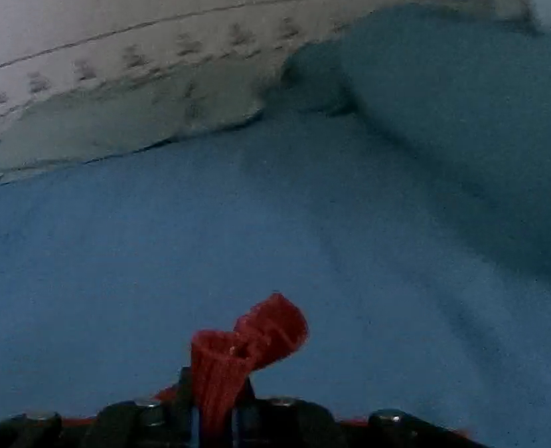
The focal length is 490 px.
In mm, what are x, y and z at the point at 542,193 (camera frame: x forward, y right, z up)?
(428, 258, 35)

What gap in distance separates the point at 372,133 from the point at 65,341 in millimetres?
657

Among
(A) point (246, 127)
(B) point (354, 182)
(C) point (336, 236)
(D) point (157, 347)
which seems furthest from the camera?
(A) point (246, 127)

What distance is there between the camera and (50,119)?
1029 millimetres

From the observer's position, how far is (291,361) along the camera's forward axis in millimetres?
321

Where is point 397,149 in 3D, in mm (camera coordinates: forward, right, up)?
(750, 190, 116)

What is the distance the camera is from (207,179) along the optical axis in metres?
0.727

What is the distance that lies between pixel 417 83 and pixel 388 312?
0.459 meters

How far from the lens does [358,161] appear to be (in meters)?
0.720

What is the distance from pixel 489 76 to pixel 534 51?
0.227ft

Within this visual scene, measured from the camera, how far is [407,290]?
0.386m

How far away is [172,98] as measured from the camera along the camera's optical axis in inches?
42.32

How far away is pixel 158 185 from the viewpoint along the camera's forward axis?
73.8 cm

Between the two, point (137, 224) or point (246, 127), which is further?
point (246, 127)

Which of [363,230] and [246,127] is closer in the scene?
[363,230]

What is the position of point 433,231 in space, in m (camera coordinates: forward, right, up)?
(0.475, 0.157, -0.005)

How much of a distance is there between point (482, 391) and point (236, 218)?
0.365 metres

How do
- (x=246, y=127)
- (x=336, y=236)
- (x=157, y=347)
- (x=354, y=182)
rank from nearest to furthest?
(x=157, y=347) < (x=336, y=236) < (x=354, y=182) < (x=246, y=127)

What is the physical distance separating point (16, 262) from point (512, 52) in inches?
25.22

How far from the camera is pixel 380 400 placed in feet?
0.906

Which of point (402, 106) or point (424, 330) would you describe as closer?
point (424, 330)

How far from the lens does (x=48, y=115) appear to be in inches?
41.25

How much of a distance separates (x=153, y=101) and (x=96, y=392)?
867 millimetres
